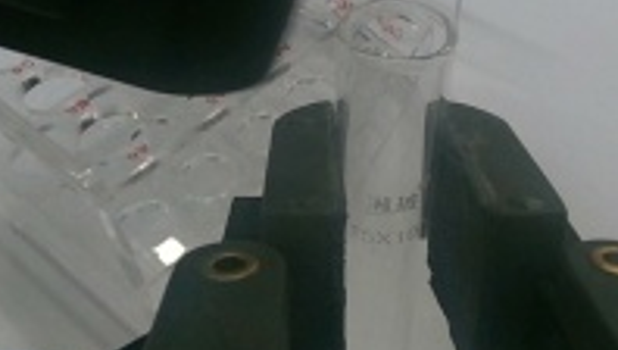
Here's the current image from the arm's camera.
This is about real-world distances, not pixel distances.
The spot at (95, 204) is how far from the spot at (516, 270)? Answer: 4.1 inches.
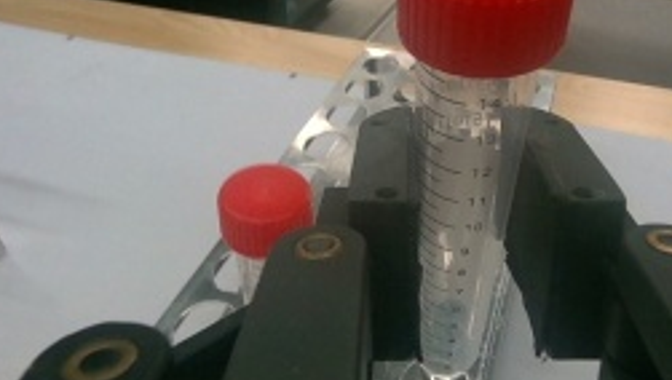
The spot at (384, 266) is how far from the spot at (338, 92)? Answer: 8.3 inches.
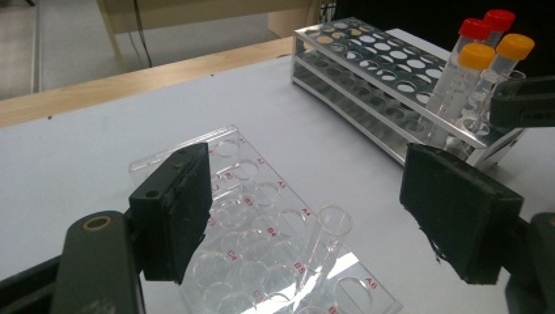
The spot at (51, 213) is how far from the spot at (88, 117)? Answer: 5.3 inches.
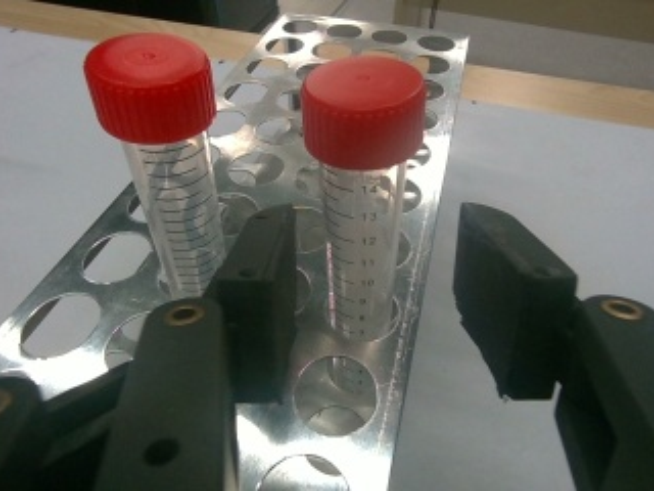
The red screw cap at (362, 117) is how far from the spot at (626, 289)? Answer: 8.0 inches.
